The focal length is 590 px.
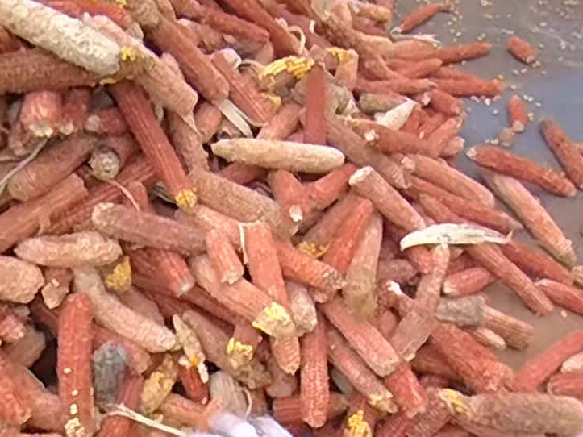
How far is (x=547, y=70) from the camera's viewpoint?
4.120 ft

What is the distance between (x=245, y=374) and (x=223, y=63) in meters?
0.372

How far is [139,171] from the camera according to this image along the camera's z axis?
609 millimetres

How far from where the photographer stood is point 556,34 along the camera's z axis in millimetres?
1409

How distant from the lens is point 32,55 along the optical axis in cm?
49.7

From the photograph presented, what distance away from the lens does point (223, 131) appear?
734mm

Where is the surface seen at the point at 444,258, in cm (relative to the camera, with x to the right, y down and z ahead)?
(18.5, 4.8, 72.6)

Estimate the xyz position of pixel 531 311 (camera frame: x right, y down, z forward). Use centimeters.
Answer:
(32.1, 12.5, 80.9)

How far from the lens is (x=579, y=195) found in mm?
980

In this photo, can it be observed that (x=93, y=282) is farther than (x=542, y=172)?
No

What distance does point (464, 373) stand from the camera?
0.659m

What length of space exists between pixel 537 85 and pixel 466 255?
1.928ft

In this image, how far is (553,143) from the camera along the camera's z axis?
105.5 cm

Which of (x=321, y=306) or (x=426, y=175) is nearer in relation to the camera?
(x=321, y=306)

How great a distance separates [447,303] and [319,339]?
0.197m

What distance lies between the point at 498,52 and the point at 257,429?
105.5 cm

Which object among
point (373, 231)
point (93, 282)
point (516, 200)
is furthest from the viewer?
point (516, 200)

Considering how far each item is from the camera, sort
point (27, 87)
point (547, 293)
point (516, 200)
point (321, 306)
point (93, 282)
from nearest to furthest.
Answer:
1. point (27, 87)
2. point (93, 282)
3. point (321, 306)
4. point (547, 293)
5. point (516, 200)

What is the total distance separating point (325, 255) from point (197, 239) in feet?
0.482

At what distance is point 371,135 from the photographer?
0.710 metres

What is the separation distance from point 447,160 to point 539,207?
0.513ft

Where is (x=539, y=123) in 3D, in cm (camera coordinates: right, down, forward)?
(44.3, -16.9, 108.2)

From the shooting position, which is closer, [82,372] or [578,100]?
[82,372]
